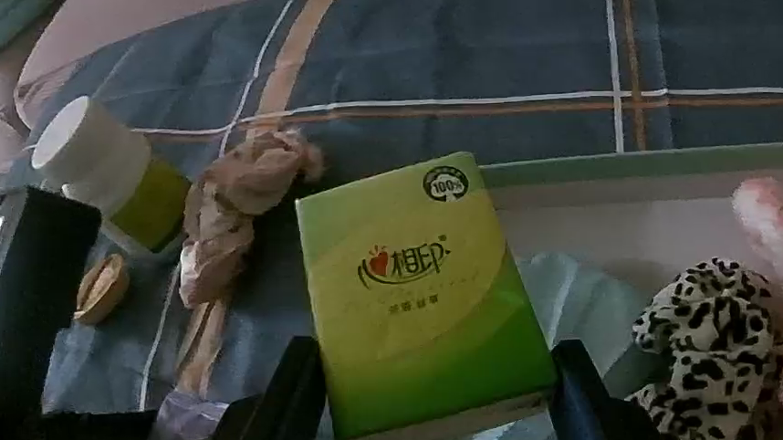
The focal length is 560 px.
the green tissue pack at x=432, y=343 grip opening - 0.04 m
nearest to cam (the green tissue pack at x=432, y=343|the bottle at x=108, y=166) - The green tissue pack
